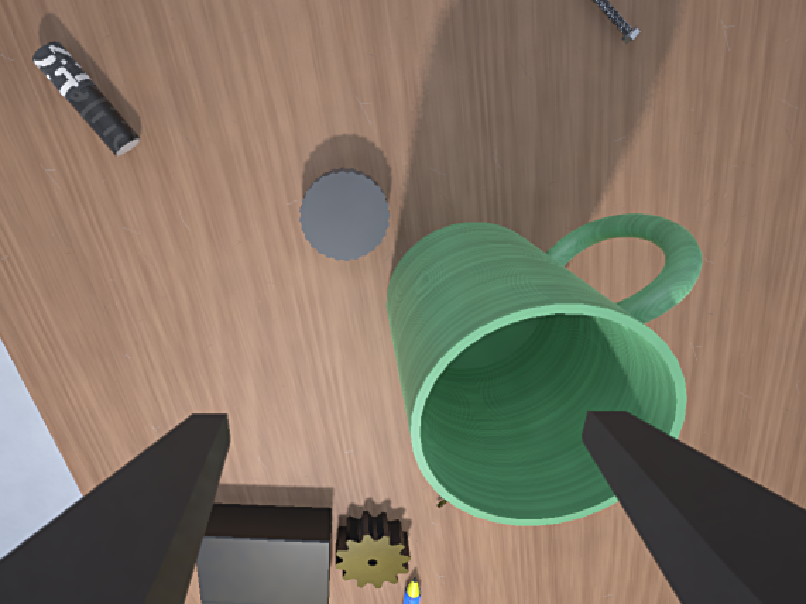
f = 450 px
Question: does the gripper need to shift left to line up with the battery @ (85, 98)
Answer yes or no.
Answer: Yes

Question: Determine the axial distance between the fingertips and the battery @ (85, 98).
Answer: ~0.149 meters

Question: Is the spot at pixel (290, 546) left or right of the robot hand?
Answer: Left

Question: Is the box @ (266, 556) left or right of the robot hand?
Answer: Left

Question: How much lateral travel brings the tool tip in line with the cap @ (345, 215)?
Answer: Left by 0.011 meters

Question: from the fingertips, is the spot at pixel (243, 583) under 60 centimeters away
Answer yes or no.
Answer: Yes

